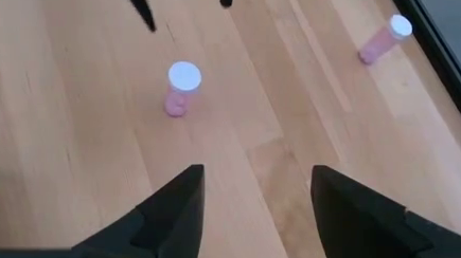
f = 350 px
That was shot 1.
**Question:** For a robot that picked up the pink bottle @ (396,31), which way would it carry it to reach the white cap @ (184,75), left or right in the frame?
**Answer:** Left.

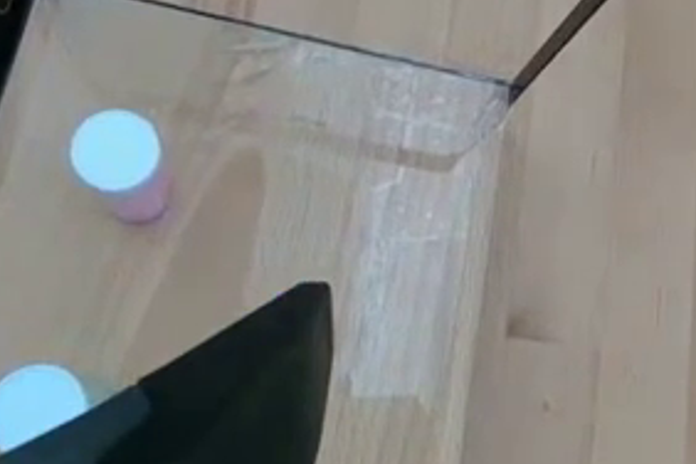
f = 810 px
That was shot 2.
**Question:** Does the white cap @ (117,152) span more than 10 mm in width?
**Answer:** Yes.

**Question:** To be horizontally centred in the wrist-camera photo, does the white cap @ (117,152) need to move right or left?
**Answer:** Right.

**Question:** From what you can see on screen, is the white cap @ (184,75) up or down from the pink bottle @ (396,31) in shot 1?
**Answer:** Down.

